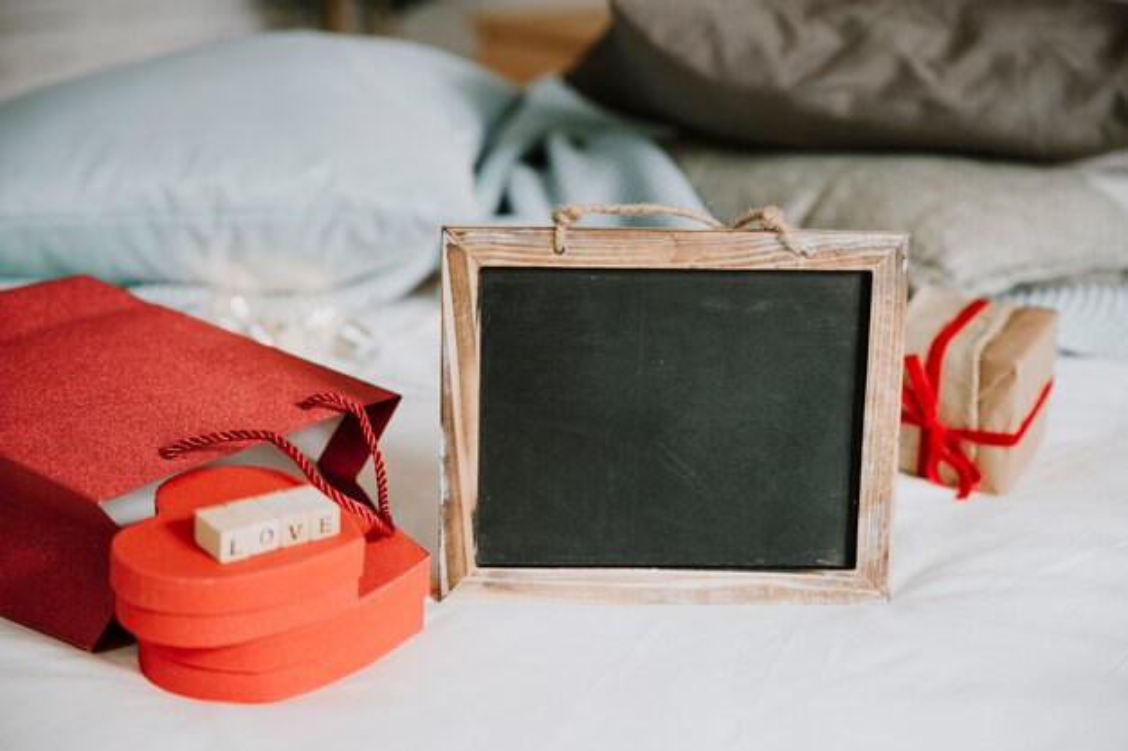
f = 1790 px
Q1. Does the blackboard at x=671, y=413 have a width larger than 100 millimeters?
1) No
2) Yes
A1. 2) Yes

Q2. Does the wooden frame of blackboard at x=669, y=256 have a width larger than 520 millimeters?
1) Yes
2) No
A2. 2) No

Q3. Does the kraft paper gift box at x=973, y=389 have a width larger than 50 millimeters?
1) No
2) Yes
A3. 2) Yes

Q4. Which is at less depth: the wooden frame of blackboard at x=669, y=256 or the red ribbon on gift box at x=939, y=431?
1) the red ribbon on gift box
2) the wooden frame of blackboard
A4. 2) the wooden frame of blackboard

